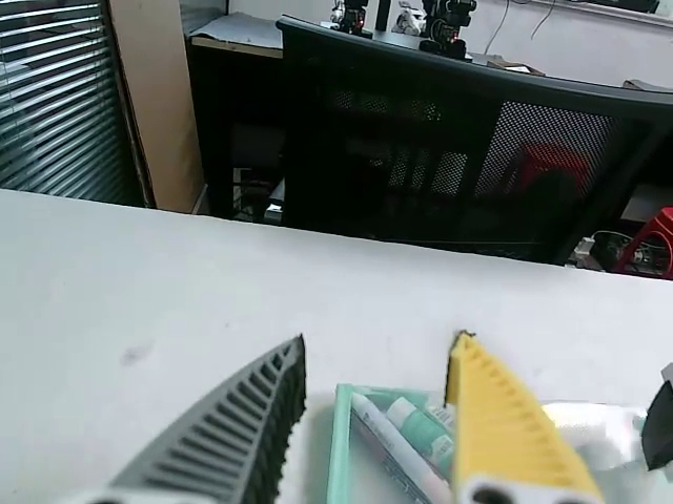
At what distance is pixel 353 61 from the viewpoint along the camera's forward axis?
48.7 centimetres

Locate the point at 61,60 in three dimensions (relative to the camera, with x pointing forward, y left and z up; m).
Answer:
(0.788, 0.456, 0.318)

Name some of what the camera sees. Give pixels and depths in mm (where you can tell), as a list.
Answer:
- black mesh chair [442, 158]
- tube [422, 429]: 285 mm

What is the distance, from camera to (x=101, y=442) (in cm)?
27.6

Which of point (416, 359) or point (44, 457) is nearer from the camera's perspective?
point (44, 457)

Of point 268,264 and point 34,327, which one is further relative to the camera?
point 268,264

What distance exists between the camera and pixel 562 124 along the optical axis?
1.796 ft

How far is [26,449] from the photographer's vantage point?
0.265 metres

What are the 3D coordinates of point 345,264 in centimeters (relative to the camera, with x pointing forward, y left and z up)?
(46.6, -0.9, -1.2)

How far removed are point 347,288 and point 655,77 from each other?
6.943ft

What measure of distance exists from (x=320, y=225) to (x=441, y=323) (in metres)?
0.325

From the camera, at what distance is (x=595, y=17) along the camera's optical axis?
182.7 centimetres

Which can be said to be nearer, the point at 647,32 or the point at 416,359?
the point at 416,359

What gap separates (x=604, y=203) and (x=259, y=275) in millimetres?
482

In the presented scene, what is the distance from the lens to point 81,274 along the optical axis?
1.307ft

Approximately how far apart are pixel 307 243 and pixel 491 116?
0.843ft

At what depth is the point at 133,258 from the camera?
16.75 inches

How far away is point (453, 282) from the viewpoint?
1.536 ft
